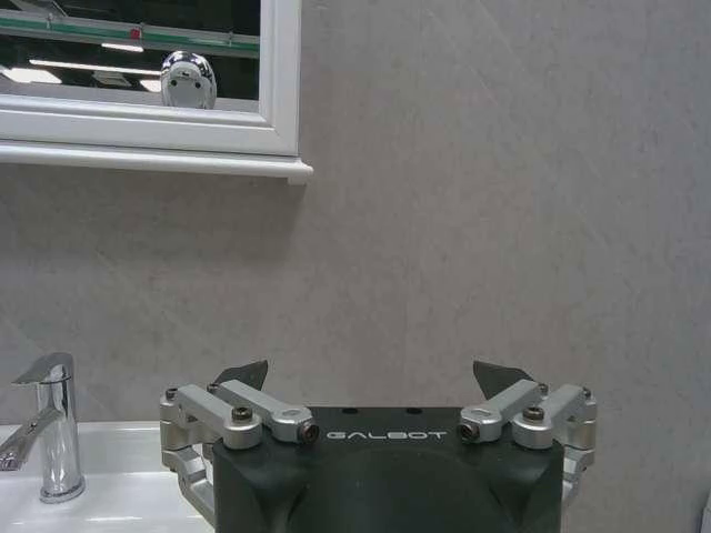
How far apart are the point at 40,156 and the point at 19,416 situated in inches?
15.00

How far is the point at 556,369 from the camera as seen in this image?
724 millimetres

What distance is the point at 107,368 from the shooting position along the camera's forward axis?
2.034 feet

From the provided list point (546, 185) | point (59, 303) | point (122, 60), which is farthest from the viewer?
point (546, 185)

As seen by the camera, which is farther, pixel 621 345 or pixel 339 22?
pixel 621 345

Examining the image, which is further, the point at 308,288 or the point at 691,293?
the point at 691,293

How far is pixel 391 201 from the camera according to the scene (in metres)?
0.65

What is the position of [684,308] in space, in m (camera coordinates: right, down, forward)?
(0.584, 0.069, 0.747)

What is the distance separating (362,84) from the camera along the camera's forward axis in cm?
62.8

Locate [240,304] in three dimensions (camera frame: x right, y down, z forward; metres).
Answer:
(-0.163, 0.053, 0.638)

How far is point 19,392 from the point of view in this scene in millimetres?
604

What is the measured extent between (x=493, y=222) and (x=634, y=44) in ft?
1.19

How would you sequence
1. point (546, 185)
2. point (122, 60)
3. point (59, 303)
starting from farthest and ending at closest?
point (546, 185)
point (59, 303)
point (122, 60)

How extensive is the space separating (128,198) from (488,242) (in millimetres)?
537

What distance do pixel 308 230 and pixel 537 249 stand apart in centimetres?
36.9

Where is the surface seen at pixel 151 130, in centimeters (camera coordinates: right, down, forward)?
(-22.8, -15.9, 49.2)

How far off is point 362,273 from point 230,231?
20.5cm

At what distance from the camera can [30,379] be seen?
1.594ft

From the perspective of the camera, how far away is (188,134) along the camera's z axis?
49.8cm

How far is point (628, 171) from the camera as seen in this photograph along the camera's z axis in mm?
704

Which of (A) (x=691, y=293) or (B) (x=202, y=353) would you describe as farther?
(A) (x=691, y=293)

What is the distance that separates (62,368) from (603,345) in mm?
815

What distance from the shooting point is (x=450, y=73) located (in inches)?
25.34
